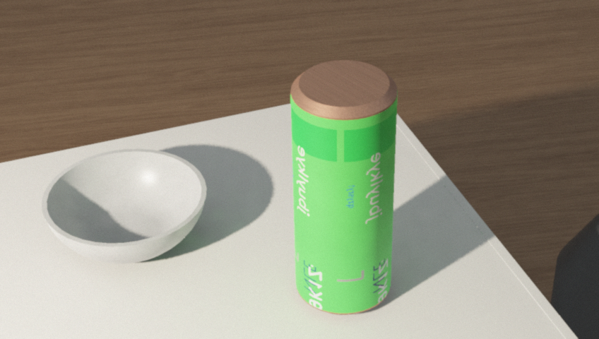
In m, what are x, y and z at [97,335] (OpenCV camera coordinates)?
(-0.108, 0.089, 0.613)

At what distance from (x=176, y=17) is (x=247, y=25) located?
10.4 centimetres

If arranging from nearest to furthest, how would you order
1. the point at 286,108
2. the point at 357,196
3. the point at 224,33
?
the point at 357,196, the point at 286,108, the point at 224,33

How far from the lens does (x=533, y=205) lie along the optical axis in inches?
48.58

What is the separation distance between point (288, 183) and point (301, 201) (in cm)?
13.7

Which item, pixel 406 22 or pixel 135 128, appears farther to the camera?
pixel 406 22

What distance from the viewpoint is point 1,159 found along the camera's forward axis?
132.6 centimetres

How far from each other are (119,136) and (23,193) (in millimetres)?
644

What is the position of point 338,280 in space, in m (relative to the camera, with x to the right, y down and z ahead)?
(0.021, 0.059, 0.604)

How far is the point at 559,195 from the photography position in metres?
1.248

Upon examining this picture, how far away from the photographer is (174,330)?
2.018 feet

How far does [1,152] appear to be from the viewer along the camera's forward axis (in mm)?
1338

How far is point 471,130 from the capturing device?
1357 millimetres

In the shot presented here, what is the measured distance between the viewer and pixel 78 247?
634 millimetres

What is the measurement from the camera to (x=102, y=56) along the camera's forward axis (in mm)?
1520

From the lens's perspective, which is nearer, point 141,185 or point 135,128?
point 141,185

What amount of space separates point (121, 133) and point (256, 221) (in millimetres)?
702

